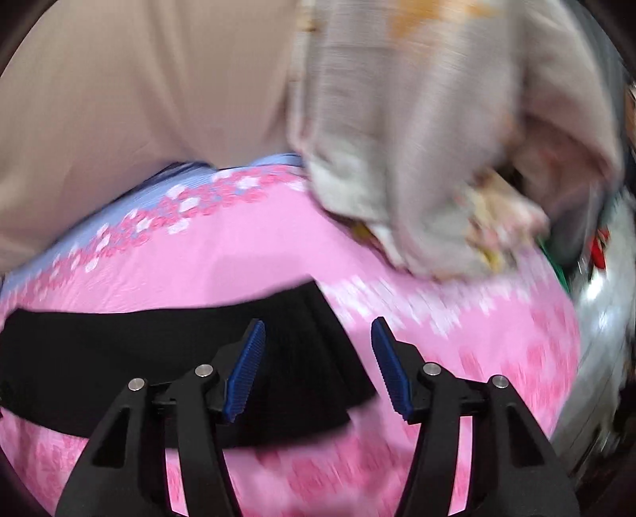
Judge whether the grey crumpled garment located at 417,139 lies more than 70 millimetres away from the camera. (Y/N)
Y
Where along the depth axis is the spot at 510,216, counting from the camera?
Seen from the camera, the spot at 510,216 lies at a depth of 198 millimetres.
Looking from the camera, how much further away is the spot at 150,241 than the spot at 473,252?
The distance from the camera to the spot at 150,241 exceeds that to the spot at 473,252 by 79 millimetres.
